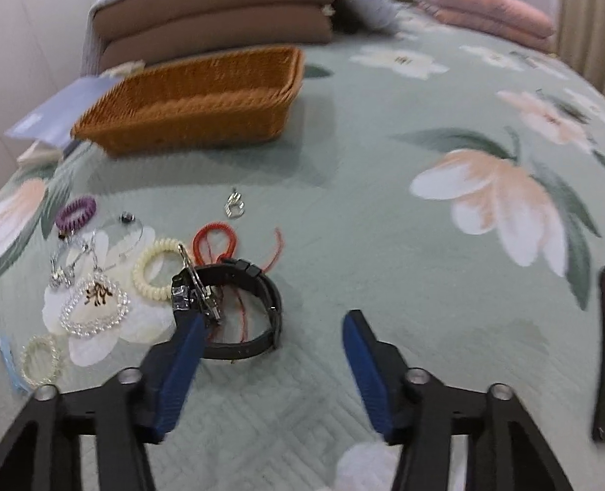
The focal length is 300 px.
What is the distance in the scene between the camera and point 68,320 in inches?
7.55

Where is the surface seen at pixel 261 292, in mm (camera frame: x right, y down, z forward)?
(-26, 29, 189)

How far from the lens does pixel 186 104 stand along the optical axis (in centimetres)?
38.9

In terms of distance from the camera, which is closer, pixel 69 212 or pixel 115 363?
pixel 115 363

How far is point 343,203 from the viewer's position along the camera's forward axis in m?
0.256

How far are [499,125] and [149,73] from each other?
1.762 ft

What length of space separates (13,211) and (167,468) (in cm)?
42.3

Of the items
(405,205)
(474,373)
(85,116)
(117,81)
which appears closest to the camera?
(474,373)

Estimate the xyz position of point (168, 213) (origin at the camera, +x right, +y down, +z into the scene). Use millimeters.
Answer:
(-123, -29, 260)

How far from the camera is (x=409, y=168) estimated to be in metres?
0.282

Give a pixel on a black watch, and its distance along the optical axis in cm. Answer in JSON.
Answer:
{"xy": [253, 312], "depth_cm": 19.8}

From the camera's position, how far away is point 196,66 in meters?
0.378

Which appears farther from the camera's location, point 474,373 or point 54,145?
point 54,145

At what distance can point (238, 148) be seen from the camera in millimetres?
315

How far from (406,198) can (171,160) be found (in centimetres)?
25.2

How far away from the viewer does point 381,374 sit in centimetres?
8.0

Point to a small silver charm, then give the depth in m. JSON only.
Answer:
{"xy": [235, 205], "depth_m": 0.261}

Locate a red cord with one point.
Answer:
(213,241)

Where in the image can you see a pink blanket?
(484, 8)

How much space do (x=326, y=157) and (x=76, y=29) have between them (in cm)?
172.8

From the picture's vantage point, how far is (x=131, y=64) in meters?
0.535
